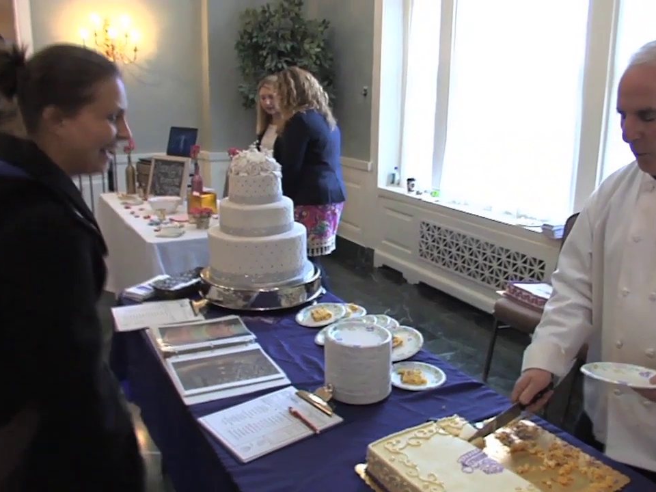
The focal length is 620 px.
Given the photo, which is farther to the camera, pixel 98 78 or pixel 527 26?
pixel 527 26

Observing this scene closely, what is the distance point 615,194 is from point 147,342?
1.25 meters

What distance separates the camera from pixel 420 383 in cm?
144

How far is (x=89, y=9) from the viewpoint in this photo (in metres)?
5.25

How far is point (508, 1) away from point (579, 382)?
7.52 feet

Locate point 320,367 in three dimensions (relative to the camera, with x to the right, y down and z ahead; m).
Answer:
(-0.02, 0.30, 1.55)

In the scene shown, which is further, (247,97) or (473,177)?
(247,97)

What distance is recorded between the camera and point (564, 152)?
3.40 m

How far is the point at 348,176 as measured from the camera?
5.37 metres

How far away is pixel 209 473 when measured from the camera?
1246mm

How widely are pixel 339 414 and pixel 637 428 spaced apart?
1.98 ft

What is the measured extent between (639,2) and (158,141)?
13.6 feet

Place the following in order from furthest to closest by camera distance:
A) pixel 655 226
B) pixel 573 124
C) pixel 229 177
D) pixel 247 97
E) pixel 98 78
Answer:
pixel 247 97 → pixel 573 124 → pixel 229 177 → pixel 655 226 → pixel 98 78

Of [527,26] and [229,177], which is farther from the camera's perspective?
[527,26]

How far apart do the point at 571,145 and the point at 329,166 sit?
4.43 feet

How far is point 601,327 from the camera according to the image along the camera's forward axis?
1.36m

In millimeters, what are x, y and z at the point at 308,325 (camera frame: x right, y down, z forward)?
(-56, 232, 1796)

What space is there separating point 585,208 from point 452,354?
2055 millimetres

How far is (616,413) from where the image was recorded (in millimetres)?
1242

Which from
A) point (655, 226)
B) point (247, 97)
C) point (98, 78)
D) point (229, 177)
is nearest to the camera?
point (98, 78)

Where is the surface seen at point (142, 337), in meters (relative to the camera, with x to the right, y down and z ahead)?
(-0.52, 0.26, 1.77)

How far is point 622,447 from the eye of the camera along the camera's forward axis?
48.1 inches

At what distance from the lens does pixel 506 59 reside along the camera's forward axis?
372 cm
